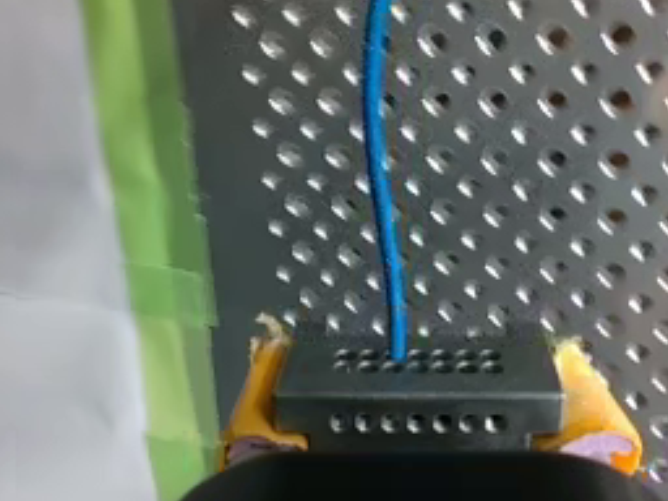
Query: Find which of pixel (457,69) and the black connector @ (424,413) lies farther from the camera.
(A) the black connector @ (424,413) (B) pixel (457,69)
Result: (B) pixel (457,69)
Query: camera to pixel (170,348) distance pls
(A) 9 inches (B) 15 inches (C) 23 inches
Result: (B) 15 inches
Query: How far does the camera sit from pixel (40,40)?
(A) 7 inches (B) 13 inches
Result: (B) 13 inches
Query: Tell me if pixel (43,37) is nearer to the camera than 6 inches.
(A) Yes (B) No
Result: (B) No
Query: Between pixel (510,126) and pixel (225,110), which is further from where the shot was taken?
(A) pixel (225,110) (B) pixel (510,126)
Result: (A) pixel (225,110)
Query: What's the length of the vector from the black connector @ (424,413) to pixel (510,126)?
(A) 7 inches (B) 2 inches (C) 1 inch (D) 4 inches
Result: (A) 7 inches
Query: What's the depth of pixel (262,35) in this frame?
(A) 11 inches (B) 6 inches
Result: (A) 11 inches
